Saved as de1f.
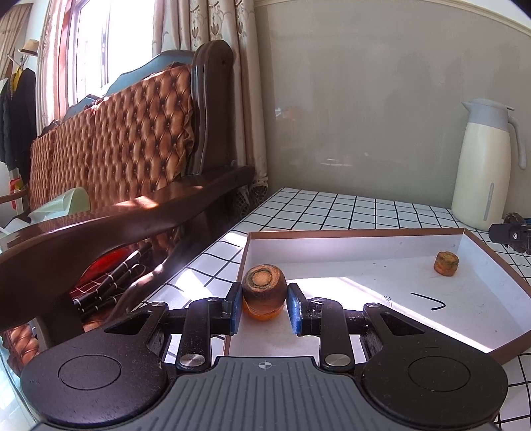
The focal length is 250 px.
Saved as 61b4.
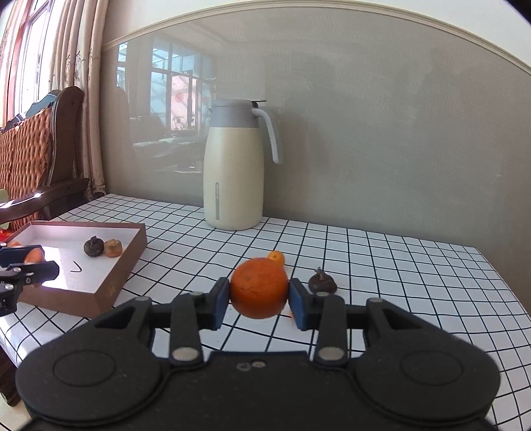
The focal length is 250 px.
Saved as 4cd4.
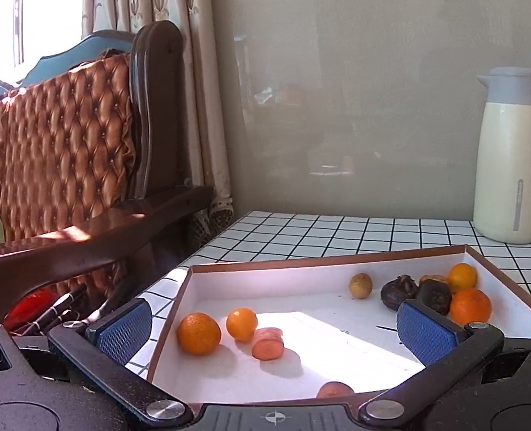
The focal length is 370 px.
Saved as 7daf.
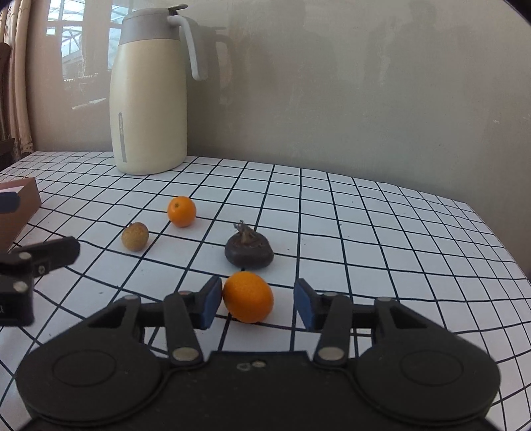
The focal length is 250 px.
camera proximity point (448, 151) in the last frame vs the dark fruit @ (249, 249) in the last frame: The dark fruit @ (249, 249) in the last frame
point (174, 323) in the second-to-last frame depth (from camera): 33 centimeters
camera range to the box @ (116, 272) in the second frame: 31 centimeters
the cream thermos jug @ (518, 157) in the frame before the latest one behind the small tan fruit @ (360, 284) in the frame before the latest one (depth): 6 centimeters
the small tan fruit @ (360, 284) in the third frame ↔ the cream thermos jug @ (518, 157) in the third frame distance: 32 centimeters
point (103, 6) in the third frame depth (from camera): 70 centimeters
